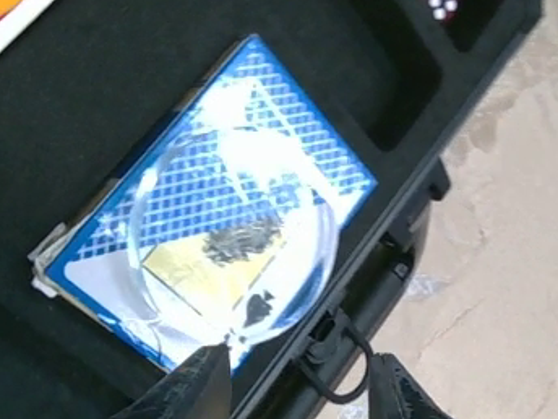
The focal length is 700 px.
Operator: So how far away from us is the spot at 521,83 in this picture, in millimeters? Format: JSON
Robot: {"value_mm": 354}
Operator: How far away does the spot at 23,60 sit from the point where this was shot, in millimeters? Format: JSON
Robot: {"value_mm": 185}
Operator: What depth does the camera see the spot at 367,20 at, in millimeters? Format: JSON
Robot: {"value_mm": 260}
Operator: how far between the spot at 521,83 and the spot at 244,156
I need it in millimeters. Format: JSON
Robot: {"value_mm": 204}
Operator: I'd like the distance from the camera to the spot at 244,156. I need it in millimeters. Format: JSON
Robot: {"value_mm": 208}
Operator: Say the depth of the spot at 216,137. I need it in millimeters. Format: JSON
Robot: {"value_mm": 203}
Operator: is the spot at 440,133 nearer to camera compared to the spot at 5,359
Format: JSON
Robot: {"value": false}
